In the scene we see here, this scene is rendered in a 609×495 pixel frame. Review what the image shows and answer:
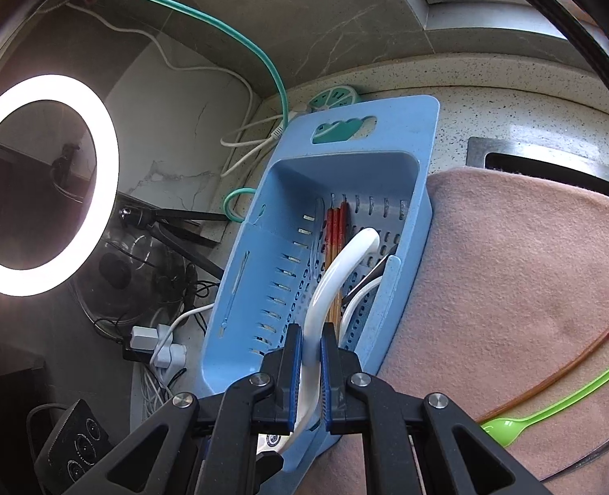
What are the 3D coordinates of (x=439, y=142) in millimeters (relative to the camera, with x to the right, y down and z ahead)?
(149, -120, 233)

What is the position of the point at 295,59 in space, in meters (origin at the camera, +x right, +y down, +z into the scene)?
(-0.015, -0.304, 0.320)

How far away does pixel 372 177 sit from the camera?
0.704 ft

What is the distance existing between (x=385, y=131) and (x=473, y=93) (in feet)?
0.601

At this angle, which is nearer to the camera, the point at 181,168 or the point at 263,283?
the point at 263,283

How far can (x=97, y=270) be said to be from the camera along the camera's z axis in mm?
414

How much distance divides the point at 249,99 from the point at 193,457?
21.15 inches

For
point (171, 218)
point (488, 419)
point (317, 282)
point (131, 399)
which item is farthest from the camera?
point (131, 399)

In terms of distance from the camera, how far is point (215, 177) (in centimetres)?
43.4

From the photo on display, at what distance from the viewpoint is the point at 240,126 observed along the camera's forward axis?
44.3 centimetres

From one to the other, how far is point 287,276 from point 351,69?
316 millimetres

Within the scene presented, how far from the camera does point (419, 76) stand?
251 millimetres

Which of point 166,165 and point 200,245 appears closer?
point 166,165

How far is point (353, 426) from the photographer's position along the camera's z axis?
61 mm

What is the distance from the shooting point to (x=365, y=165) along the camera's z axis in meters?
0.200

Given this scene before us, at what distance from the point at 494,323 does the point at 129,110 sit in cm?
52.0

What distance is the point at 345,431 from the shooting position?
0.202ft
